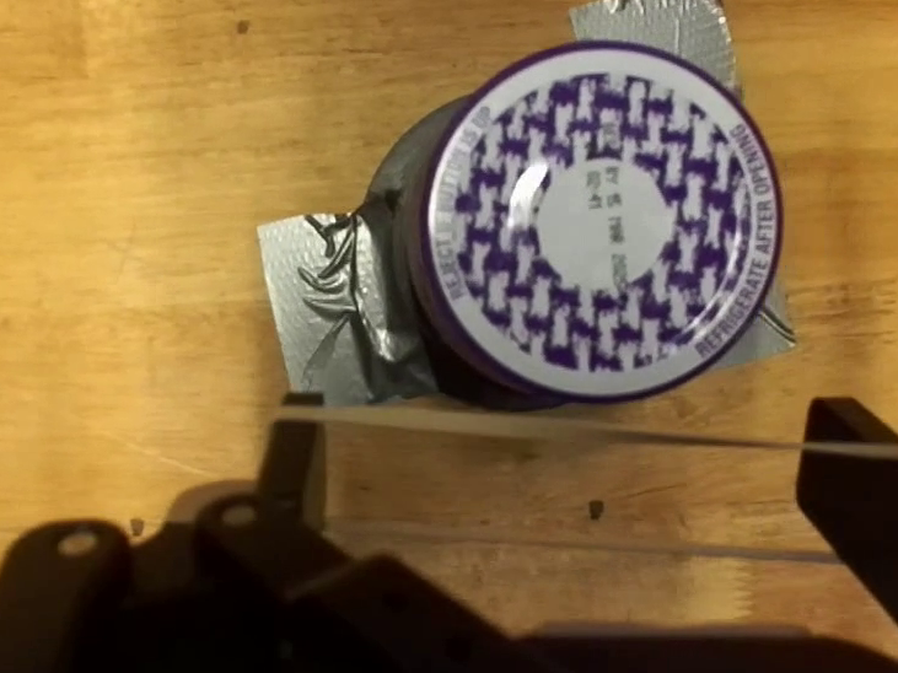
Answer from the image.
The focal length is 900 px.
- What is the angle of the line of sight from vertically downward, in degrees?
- 4°
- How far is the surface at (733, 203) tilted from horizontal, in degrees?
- 5°
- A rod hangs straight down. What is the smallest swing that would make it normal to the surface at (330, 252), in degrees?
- 4°
